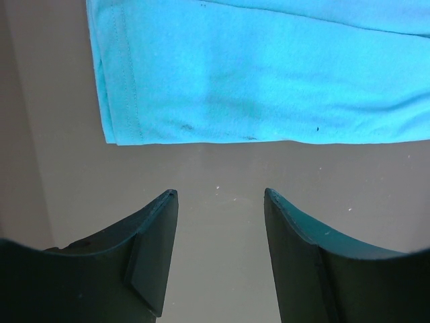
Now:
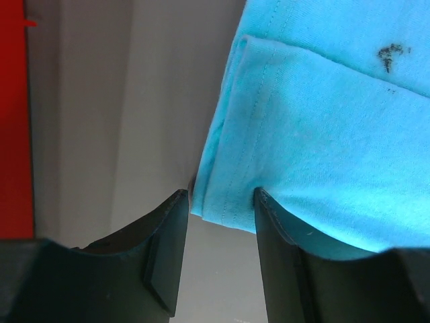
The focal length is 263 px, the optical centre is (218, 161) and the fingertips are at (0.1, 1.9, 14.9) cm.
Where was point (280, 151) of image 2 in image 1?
[151, 69]
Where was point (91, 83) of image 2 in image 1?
out of view
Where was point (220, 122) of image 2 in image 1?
[99, 60]
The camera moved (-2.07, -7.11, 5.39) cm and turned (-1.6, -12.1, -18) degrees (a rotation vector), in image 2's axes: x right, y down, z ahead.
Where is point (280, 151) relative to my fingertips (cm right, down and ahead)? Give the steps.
Match in image 1: (151, 69)
Lens distortion: small
Without the rotation = (151, 69) rotated by (1.6, 12.1, 18) degrees = (239, 55)
Disparity in y = 55 - 151 = -96 px
Pixels from centre = 55 - 161 = -106 px
Depth = (focal length * move down - pixels from centre * move ahead) / disparity = (263 * (-7.11) - (-106) * 5.39) / (-96) = (-1869.93 - (-571.34)) / (-96) = -1298.59 / (-96) = 13.5 cm
Right of the camera = (x - centre x) * depth / focal length = (280 - 218) * 13.5 / 263 = 3.2 cm
Down from the camera = (y - centre y) * depth / focal length = (151 - 161) * 13.5 / 263 = -0.5 cm
From the fingertips = (right, down, depth) - fingertips = (3.2, -0.5, 13.5) - (0.1, 1.9, 14.9) = (3.1, -2.4, -1.4) cm
Between the fingers? no
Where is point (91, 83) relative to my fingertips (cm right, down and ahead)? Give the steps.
Match in image 1: out of view, so can't triangulate
Estimated depth: about 13.6 cm
Right of the camera = (x - centre x) * depth / focal length = (91 - 218) * 13.6 / 263 = -6.6 cm
Down from the camera = (y - centre y) * depth / focal length = (83 - 161) * 13.6 / 263 = -4.0 cm
From the fingertips = (right, down, depth) - fingertips = (-6.6, -4.0, 13.6) - (0.1, 1.9, 14.9) = (-6.7, -5.9, -1.3) cm
Between the fingers? no
